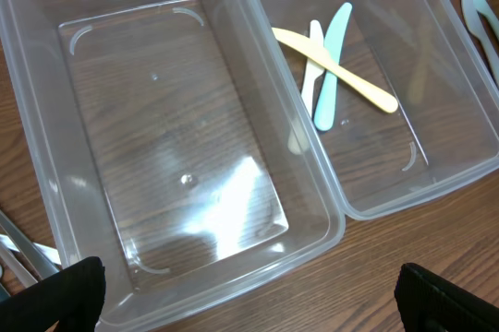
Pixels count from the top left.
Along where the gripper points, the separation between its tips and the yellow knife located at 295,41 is 299 mm.
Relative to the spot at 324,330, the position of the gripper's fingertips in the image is higher.
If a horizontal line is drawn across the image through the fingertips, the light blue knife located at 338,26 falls above it.
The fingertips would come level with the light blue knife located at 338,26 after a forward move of 335 mm.
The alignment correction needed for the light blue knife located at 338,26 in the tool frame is 104 mm to the right and 66 mm up.
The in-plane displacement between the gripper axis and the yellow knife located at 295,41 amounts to 48 mm to the right and 51 mm up.
